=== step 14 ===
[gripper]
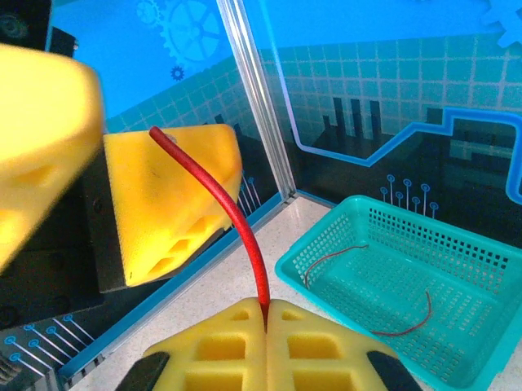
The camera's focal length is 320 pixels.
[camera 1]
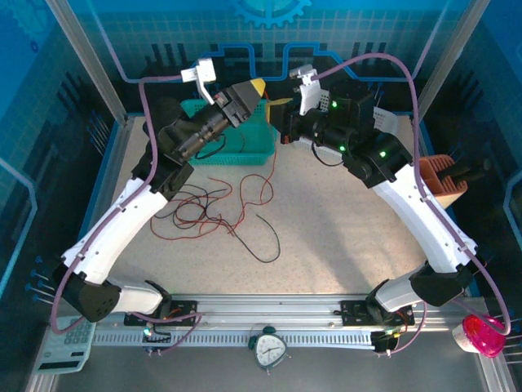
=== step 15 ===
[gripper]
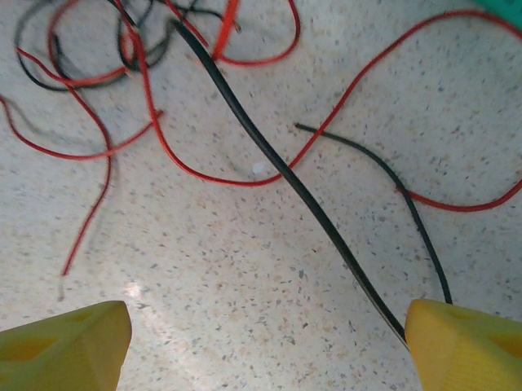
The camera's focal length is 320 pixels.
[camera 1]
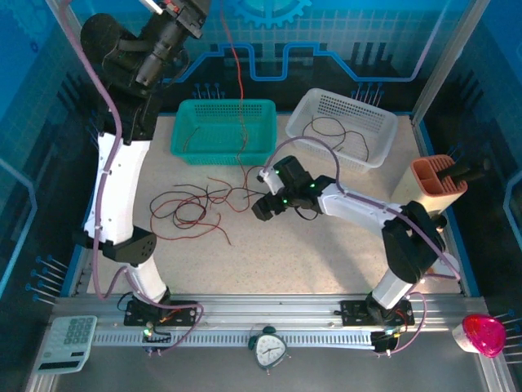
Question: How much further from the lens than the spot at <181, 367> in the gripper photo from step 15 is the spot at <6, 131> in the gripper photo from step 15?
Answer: About 6 cm.

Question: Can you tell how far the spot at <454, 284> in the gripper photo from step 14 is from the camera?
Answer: About 57 cm.

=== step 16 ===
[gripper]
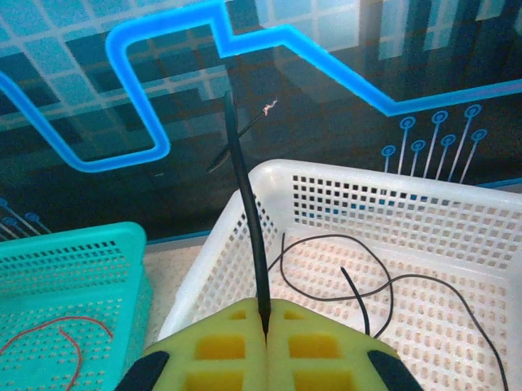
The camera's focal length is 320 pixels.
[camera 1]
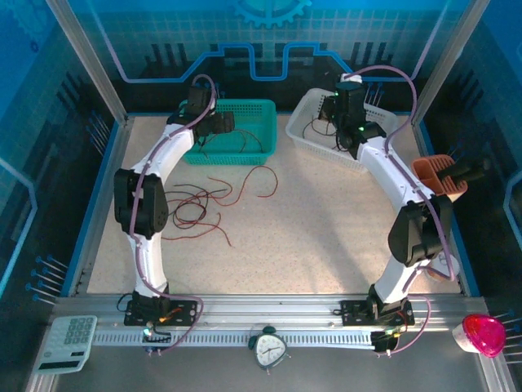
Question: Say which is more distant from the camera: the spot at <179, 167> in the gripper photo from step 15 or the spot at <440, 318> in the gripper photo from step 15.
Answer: The spot at <179, 167> in the gripper photo from step 15.

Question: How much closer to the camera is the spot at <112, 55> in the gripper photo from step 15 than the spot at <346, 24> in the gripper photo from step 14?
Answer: 30 cm.

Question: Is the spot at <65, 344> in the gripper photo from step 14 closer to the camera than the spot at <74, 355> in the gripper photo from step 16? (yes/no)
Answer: No.

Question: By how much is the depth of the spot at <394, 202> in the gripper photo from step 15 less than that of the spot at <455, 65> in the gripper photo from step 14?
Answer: 27 cm.

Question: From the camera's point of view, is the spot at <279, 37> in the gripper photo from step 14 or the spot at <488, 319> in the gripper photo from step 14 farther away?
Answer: The spot at <279, 37> in the gripper photo from step 14.

